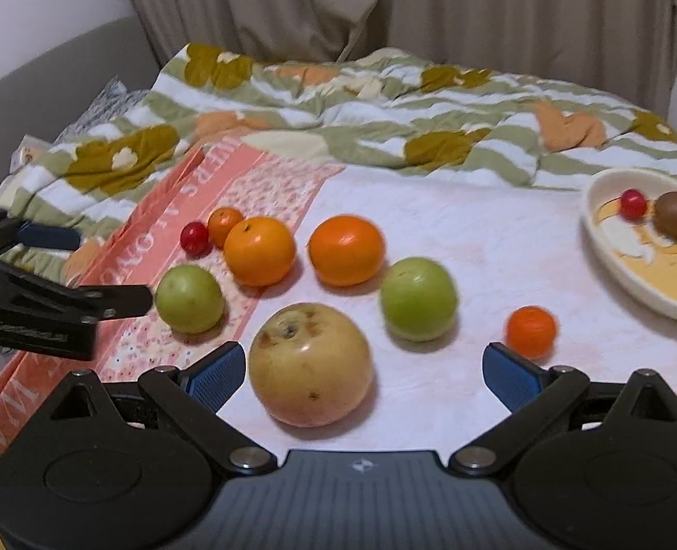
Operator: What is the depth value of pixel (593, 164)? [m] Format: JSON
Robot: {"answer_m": 0.691}
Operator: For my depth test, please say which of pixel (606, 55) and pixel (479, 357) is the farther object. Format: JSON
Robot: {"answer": "pixel (606, 55)"}
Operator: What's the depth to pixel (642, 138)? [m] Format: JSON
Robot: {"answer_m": 0.725}
